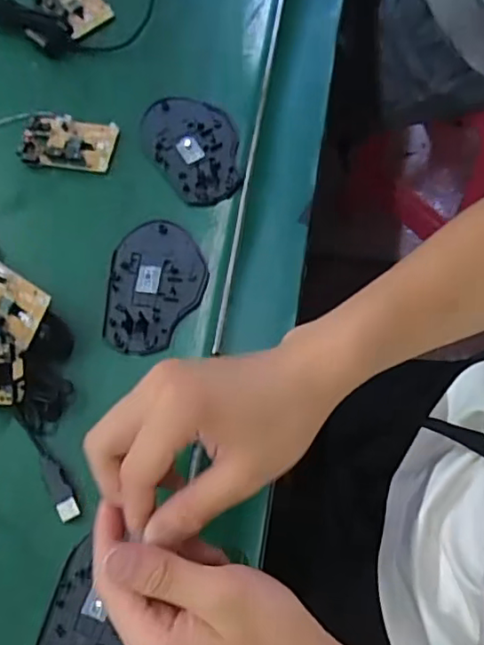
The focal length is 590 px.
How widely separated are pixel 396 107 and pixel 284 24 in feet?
1.099

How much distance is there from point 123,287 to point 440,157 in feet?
3.727

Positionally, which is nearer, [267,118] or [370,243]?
[267,118]

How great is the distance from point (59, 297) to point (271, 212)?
185mm

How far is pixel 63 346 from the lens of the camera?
0.447 meters

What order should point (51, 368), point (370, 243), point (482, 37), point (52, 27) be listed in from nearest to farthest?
1. point (51, 368)
2. point (52, 27)
3. point (482, 37)
4. point (370, 243)

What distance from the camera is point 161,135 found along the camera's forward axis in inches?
20.70

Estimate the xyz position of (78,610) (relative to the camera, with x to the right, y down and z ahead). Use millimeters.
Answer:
(-105, 185, 366)

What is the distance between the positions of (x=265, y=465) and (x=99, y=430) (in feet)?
0.280

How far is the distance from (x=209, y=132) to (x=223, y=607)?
1.282 feet

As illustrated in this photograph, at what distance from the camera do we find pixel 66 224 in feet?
1.688

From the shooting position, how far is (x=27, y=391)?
423 millimetres

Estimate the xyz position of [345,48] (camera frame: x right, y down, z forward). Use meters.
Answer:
(0.161, -0.415, 0.940)

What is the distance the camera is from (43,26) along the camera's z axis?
0.578 m

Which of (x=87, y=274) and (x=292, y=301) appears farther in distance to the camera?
(x=87, y=274)

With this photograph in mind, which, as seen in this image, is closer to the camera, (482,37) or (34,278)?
(34,278)

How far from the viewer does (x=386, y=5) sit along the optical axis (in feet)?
2.634

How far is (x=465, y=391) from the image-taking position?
19.99 inches

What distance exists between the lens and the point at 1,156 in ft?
1.710

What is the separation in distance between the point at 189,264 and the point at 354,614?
322mm

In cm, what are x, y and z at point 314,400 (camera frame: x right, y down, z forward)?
(3.8, 4.1, 29.9)

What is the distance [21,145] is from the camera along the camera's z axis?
0.523m

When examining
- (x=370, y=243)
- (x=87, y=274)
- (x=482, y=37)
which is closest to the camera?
(x=87, y=274)
